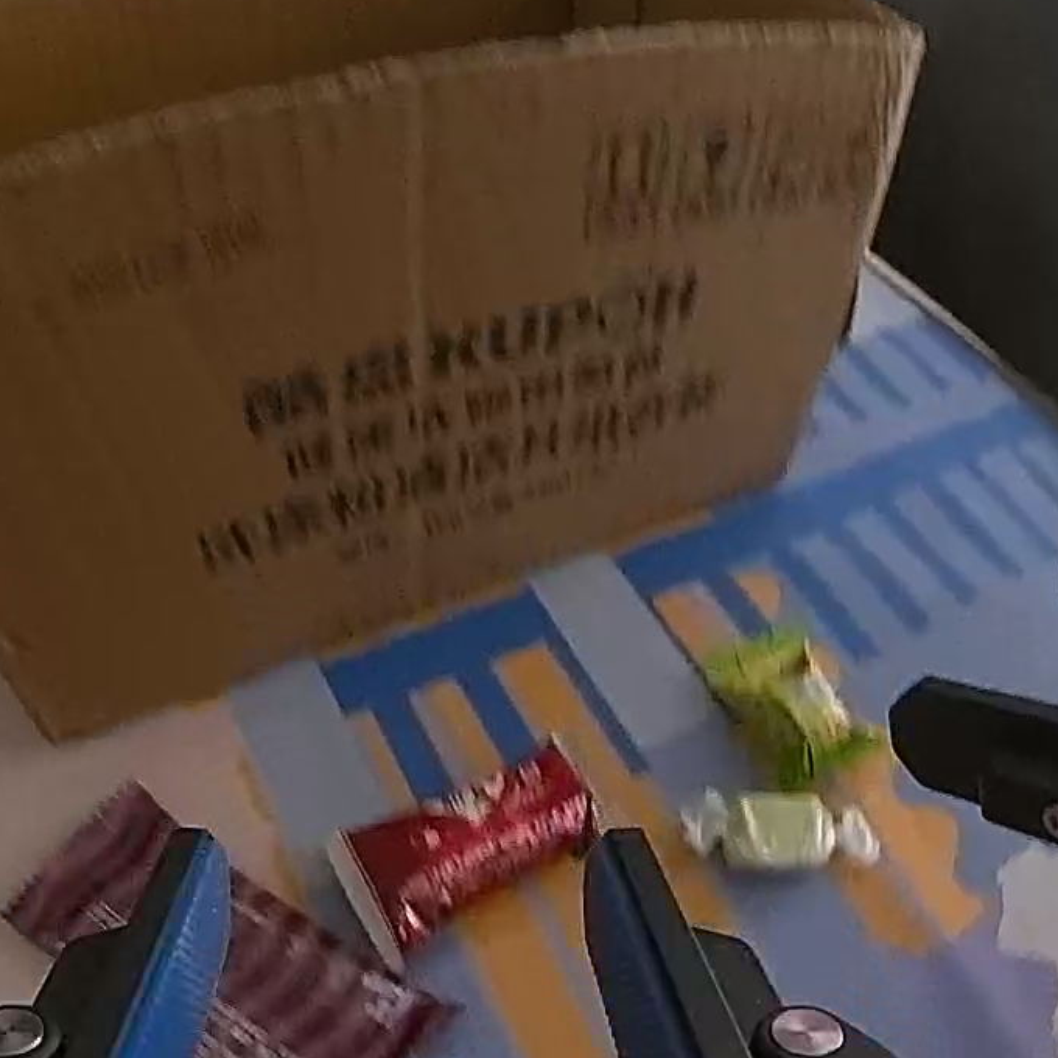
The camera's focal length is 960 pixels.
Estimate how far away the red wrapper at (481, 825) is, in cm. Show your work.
Actual span ≈ 5.8 cm
Endpoints: (357, 913), (572, 762)
Apparent span = √((572 − 357)² + (913 − 762)²) = 263 px
Distance = focal length × actual span ÷ apparent span = 960 × 5.8 ÷ 263 = 21.2 cm
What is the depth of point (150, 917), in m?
0.098
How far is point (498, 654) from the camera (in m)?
0.250
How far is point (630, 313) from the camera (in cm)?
19.7
